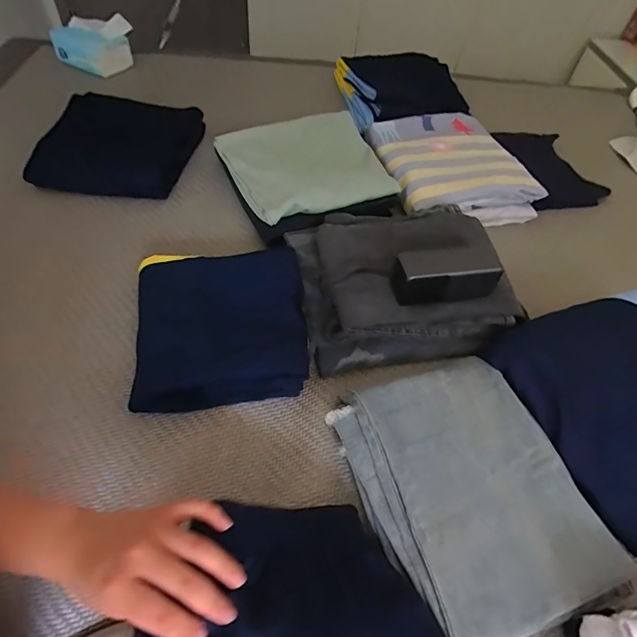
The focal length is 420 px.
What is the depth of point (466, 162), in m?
0.767
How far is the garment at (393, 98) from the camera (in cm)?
95.6
